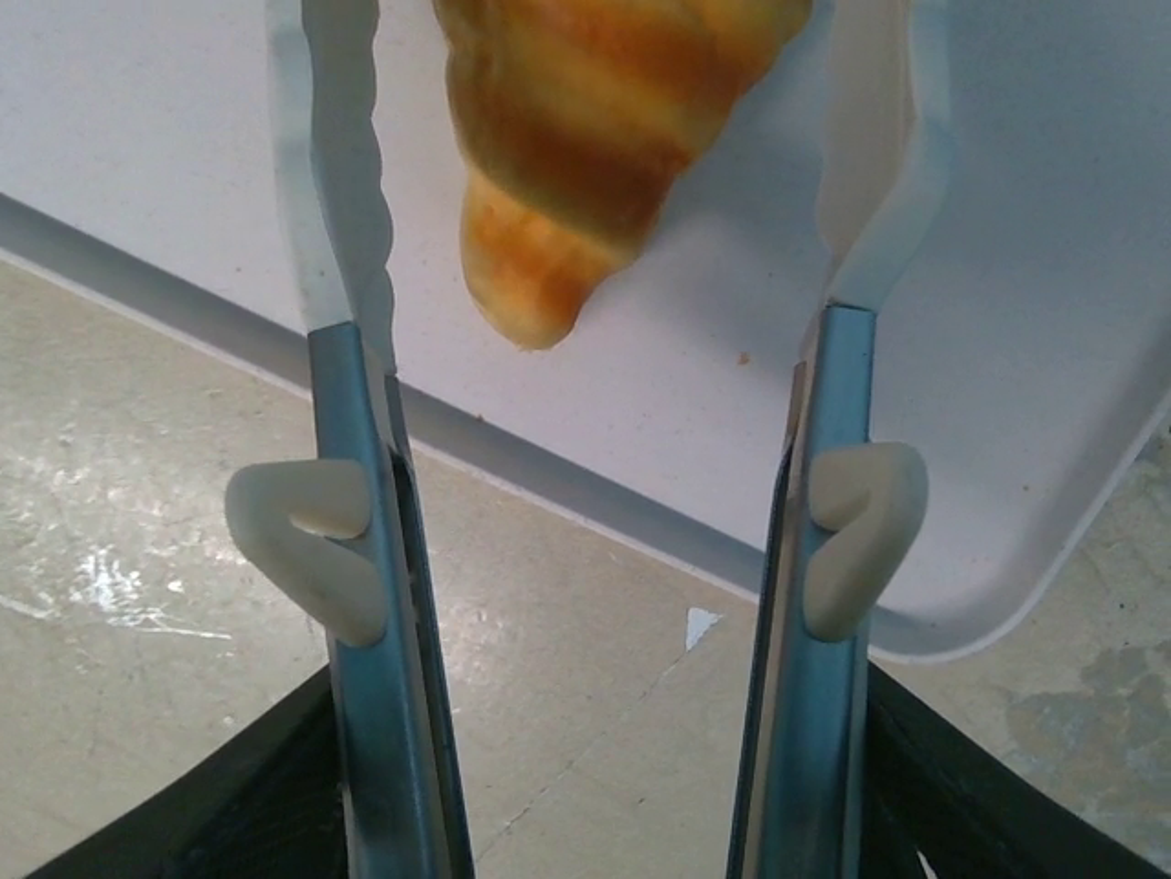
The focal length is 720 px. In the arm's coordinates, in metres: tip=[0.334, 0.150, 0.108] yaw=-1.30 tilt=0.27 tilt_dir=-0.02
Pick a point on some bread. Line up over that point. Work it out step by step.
Bread: pixel (588, 101)
Where the gripper would land: (569, 481)
Error right in the picture ≈ 0.003 m
Error up in the picture ≈ 0.081 m
Picture right, in the arm's axes = (cos(yaw), sin(yaw)) = (cos(-1.30), sin(-1.30)) = (0.267, -0.964)
Picture up, in the arm's axes = (-sin(yaw), cos(yaw)) = (0.964, 0.267)
Move = error right * picture right + error up * picture up = 0.003 * (0.267, -0.964) + 0.081 * (0.964, 0.267) = (0.079, 0.019) m
Goal = tip + move = (0.334, 0.150) + (0.079, 0.019) = (0.413, 0.169) m
Length of the move = sqrt(0.079^2 + 0.019^2) = 0.081 m
Lined up already (within 0.02 m)? 0.081 >= 0.02, so no
